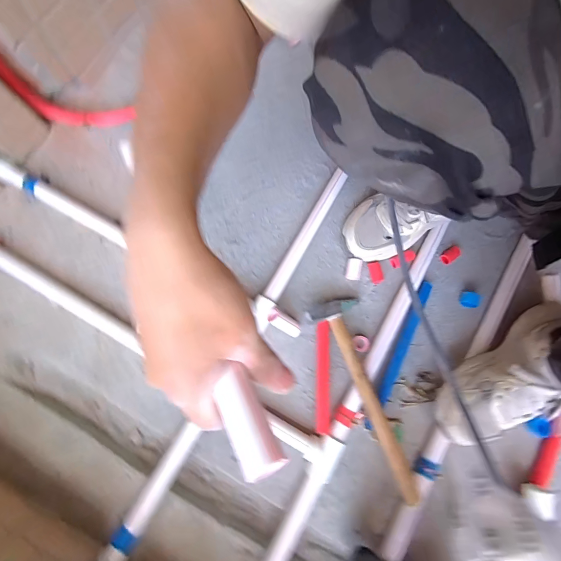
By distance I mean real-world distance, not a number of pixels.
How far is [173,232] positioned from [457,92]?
0.155m

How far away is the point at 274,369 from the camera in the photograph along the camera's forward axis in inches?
8.77

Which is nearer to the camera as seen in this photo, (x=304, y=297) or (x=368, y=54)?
(x=368, y=54)

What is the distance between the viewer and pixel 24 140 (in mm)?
529

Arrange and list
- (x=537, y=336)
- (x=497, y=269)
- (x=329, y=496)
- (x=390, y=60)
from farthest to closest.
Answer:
(x=497, y=269), (x=329, y=496), (x=537, y=336), (x=390, y=60)

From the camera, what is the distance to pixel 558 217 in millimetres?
310

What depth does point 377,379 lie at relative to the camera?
51.4 centimetres

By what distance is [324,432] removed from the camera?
48.1 centimetres

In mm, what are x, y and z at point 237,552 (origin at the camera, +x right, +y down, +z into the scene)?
(-65, 411, 477)

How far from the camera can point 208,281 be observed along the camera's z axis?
184 mm

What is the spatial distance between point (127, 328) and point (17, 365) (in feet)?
0.675

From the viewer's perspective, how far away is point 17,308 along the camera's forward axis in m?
0.551

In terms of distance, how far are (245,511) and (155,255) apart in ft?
1.663

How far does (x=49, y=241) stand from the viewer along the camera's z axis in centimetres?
56.0

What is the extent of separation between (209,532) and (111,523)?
0.144 m

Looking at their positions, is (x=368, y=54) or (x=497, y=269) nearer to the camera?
(x=368, y=54)

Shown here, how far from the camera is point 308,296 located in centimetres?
56.1

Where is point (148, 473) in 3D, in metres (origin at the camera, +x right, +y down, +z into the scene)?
(-0.204, 0.299, 0.490)

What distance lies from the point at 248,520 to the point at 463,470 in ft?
1.169

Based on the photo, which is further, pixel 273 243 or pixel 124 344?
pixel 273 243

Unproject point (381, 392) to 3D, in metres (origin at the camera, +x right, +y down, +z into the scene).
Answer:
(0.165, 0.183, 0.518)

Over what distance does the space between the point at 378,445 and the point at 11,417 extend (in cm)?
59.9

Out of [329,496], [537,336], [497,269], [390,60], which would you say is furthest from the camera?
[497,269]
